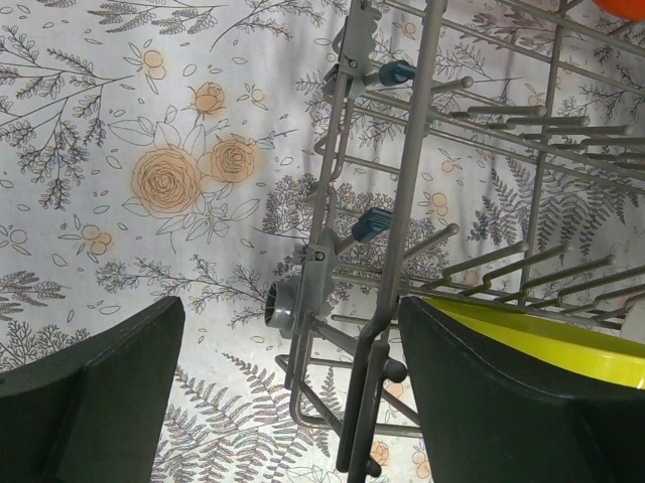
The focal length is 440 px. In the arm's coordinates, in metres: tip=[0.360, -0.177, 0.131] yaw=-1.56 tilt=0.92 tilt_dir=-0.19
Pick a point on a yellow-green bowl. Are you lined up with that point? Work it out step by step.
Yellow-green bowl: pixel (613, 359)
Where the gripper would land if it went straight down: (245, 280)
Gap right in the image ≈ 0.109 m
Gap up in the image ≈ -0.020 m
Image right, in the arm's axes = (cos(yaw), sin(yaw)) = (cos(-1.56), sin(-1.56)) = (0.011, -1.000)
Image up, in the arm's axes = (-sin(yaw), cos(yaw)) = (1.000, 0.011)
Move = gap right × image right + gap up × image up = 0.109 × (0.011, -1.000) + (-0.020) × (1.000, 0.011) = (-0.019, -0.109) m
New position = tip + move = (0.360, -0.177) + (-0.019, -0.109) = (0.341, -0.286) m
Distance to move = √((-0.019)² + (-0.109)²) = 0.111 m
Lined up (within 0.02 m)? 0.111 ≥ 0.02, so no
